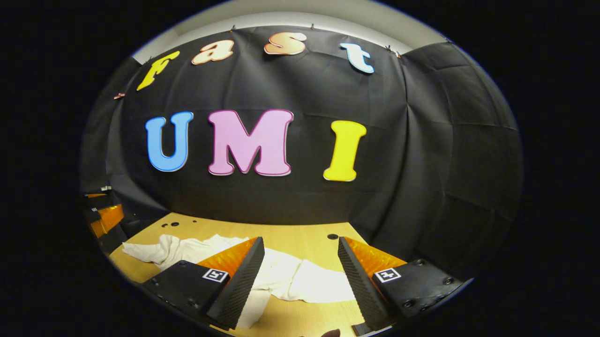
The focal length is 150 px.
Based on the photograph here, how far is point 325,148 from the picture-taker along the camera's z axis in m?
0.50

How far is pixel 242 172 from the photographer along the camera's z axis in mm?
471

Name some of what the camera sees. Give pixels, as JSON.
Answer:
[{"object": "sleeve", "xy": [309, 285]}, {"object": "rumpled ridge", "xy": [164, 248]}]

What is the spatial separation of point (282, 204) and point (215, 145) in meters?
0.33

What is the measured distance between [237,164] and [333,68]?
51.5 cm

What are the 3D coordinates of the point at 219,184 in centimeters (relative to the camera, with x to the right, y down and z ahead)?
(-28.4, 4.9, 46.7)

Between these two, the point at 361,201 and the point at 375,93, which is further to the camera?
the point at 361,201

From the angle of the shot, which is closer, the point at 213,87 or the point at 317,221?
the point at 213,87

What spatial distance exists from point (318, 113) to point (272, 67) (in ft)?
0.82

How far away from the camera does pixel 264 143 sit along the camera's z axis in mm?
455

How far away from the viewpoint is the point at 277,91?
414mm

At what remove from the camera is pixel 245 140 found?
442 millimetres

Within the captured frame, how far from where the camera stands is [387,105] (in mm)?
471

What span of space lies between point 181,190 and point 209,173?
0.17m

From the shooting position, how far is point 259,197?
50.6cm

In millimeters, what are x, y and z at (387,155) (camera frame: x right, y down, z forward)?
(353, -77, 534)

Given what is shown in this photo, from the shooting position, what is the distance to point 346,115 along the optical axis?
471mm
